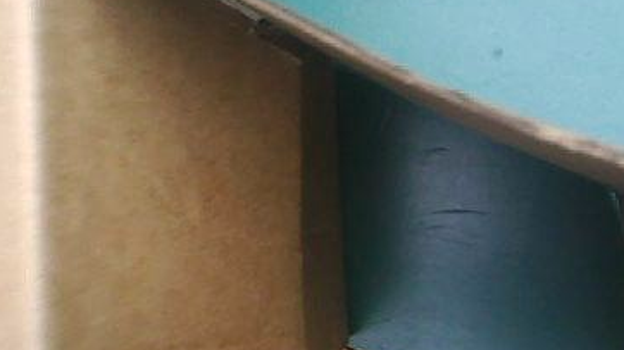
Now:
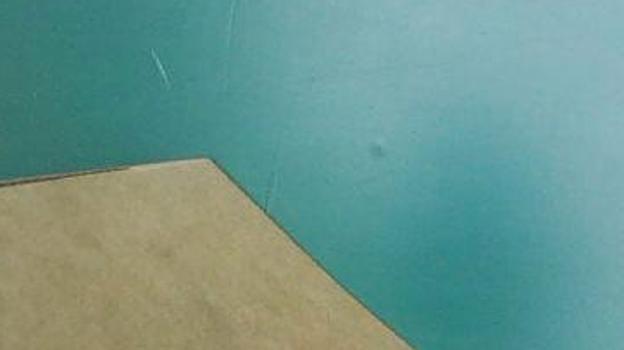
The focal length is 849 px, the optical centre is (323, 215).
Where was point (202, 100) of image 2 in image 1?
[336, 1]
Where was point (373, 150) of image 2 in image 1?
[493, 53]
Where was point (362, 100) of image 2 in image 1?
[487, 6]
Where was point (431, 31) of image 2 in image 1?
out of view
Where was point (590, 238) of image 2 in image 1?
out of view
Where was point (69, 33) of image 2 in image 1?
out of view
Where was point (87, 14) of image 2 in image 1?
out of view
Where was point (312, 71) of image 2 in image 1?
out of view
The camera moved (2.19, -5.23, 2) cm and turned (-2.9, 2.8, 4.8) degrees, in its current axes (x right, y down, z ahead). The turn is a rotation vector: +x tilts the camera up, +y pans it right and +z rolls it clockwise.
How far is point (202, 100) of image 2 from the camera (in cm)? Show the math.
In image 1: (336, 1)
Lens distortion: small
Corrected for the turn = (336, 1) rotated by (2.9, -2.8, -4.8) degrees = (274, -44)
Disparity in y = -44 - 100 = -144 px
Pixels from centre = -44 - 215 = -259 px
Depth = (focal length * move down - pixels from centre * move ahead) / disparity = (849 * (-5.23) - (-259) * 2) / (-144) = (-4440.27 - (-518)) / (-144) = -3922.27 / (-144) = 27.2 cm
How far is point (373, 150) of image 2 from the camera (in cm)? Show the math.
In image 1: (493, 53)
Lens distortion: small
Corrected for the turn = (493, 53) rotated by (2.9, -2.8, -4.8) degrees = (436, -2)
Disparity in y = -2 - 150 = -152 px
Pixels from centre = -2 - 215 = -217 px
Depth = (focal length * move down - pixels from centre * move ahead) / disparity = (849 * (-5.23) - (-217) * 2) / (-152) = (-4440.27 - (-434)) / (-152) = -4006.27 / (-152) = 26.4 cm
